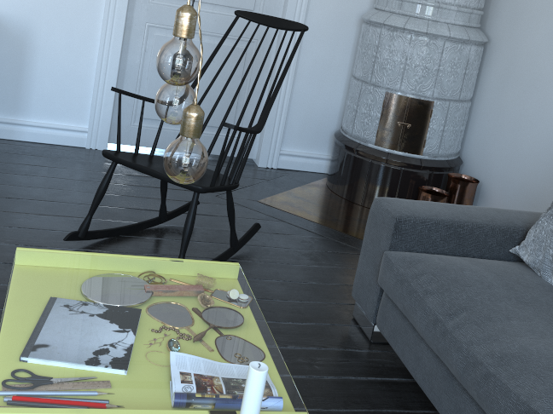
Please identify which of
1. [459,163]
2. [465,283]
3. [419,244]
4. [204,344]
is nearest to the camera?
[465,283]

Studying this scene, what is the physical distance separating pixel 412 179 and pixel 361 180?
28 centimetres

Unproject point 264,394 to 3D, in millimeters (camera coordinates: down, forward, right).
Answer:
(2657, 11171, -166)

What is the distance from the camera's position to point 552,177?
3610 mm

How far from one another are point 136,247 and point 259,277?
20.7 inches

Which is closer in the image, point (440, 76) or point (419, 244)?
point (419, 244)

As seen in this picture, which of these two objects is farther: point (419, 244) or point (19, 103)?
point (19, 103)

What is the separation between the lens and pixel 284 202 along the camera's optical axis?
408 centimetres

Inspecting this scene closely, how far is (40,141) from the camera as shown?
4.29 meters

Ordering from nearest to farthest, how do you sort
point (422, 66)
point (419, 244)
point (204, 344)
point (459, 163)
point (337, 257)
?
point (419, 244)
point (337, 257)
point (422, 66)
point (459, 163)
point (204, 344)

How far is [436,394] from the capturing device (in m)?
2.24

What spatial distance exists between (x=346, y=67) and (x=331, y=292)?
195 centimetres

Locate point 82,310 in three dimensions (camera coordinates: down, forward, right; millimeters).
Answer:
(1313, 9880, -2491)

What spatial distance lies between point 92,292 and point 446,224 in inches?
313

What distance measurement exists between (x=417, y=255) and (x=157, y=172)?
1.00 metres

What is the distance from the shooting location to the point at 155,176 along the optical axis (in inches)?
112

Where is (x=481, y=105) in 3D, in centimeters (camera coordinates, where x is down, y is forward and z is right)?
(-58, 424, 117)

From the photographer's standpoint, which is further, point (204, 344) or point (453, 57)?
point (204, 344)

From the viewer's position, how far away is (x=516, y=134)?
154 inches

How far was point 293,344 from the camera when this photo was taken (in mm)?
2625

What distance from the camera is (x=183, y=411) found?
551 centimetres

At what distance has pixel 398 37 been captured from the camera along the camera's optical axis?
3996 mm

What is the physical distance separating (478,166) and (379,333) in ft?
5.78
